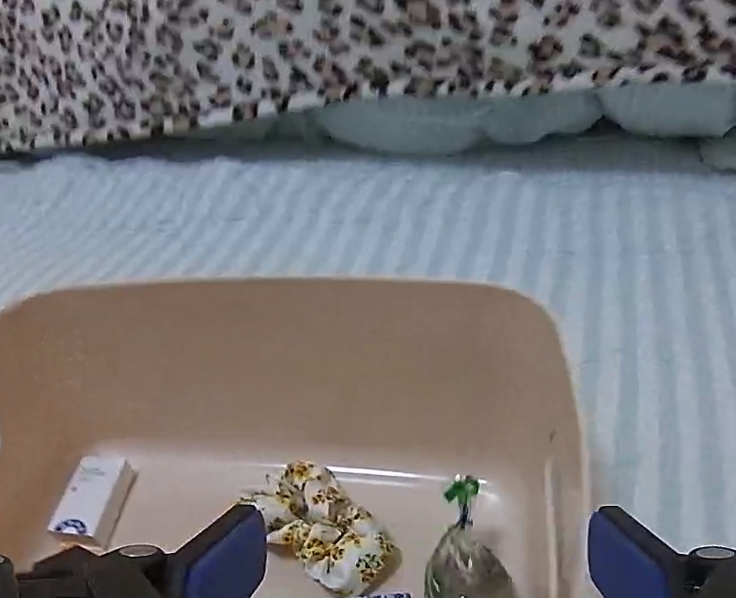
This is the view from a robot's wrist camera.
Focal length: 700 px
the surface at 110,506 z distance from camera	36.4 cm.
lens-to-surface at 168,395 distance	38.0 cm.
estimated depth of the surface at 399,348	34.1 cm.
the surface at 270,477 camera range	35.4 cm.
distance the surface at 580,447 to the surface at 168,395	24.0 cm.
